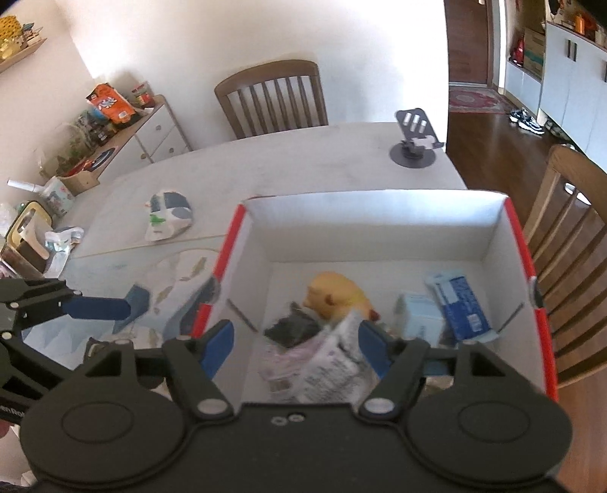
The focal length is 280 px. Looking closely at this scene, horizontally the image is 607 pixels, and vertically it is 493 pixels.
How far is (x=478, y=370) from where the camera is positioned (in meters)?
0.070

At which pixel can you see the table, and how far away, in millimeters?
(304,159), 502 millimeters

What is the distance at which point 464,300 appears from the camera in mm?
256

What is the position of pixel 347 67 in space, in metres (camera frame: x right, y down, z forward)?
(0.207, -0.790, 0.960)

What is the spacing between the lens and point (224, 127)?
4.076ft

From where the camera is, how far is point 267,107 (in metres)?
1.124

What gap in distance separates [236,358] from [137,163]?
1.023 meters

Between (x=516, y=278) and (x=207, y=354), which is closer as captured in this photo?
(x=207, y=354)

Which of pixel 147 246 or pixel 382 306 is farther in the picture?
pixel 147 246

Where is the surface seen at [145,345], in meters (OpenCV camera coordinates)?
(-0.214, 0.122, 0.346)

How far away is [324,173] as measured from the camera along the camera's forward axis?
463 mm

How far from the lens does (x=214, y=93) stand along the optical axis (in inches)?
42.98

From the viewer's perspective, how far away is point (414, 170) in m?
0.419

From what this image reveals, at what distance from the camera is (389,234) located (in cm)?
29.3

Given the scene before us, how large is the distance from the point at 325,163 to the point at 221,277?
31.9 cm

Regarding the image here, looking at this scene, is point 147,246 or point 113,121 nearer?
point 147,246

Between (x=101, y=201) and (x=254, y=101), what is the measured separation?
78.0cm

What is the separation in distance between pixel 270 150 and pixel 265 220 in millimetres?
304
